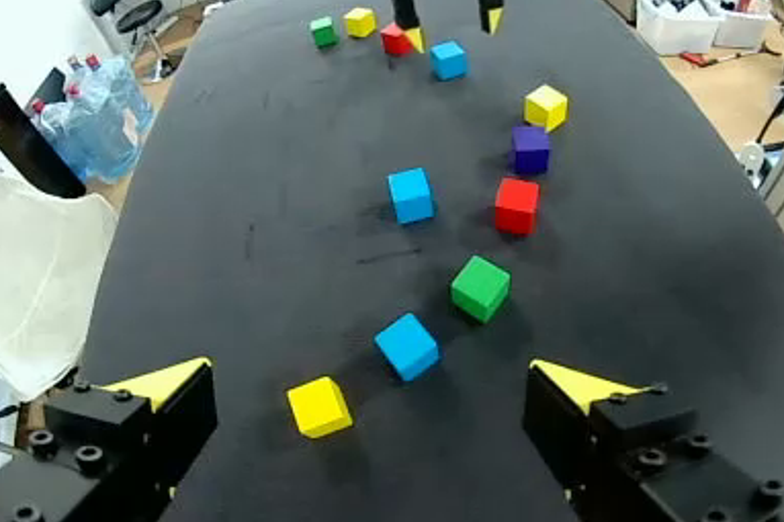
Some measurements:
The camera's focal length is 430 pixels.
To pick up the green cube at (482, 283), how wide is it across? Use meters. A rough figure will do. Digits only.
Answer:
0.04
